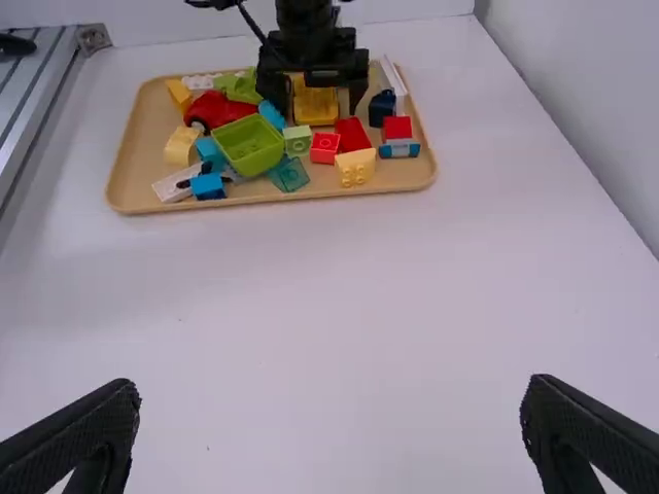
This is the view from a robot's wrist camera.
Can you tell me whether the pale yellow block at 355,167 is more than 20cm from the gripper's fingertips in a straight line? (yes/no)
yes

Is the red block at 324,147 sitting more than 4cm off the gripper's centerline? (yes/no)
no

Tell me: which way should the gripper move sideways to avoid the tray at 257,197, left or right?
right

